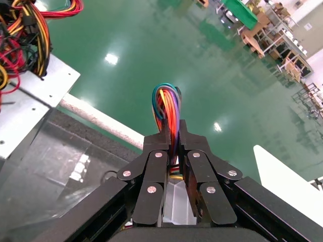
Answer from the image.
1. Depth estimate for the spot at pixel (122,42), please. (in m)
2.258
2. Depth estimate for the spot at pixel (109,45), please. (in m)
2.107
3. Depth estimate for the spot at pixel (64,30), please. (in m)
1.858
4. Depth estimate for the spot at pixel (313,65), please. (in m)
6.022
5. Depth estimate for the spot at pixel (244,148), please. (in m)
2.573
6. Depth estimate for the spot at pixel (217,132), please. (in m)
2.405
